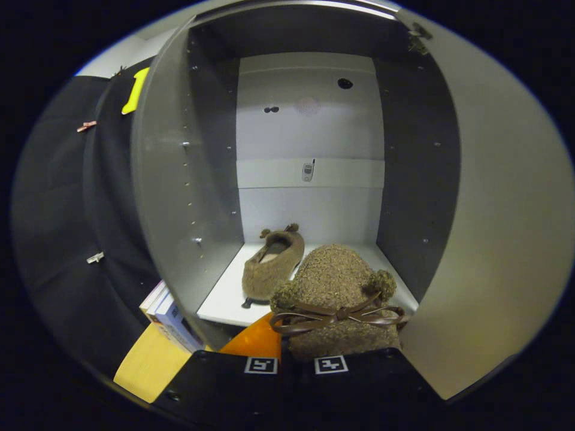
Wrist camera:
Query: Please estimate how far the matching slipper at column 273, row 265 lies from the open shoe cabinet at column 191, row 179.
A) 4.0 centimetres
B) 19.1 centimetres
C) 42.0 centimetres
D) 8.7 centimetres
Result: B)
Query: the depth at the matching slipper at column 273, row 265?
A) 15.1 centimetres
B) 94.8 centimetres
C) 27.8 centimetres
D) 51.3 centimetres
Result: C)
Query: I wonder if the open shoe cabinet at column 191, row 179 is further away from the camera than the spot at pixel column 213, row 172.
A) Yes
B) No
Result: B)
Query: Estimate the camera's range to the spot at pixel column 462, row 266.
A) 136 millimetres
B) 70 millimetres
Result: A)
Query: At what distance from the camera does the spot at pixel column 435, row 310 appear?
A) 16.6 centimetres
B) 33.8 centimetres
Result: A)
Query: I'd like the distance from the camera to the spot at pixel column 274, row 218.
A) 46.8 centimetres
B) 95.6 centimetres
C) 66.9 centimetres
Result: A)
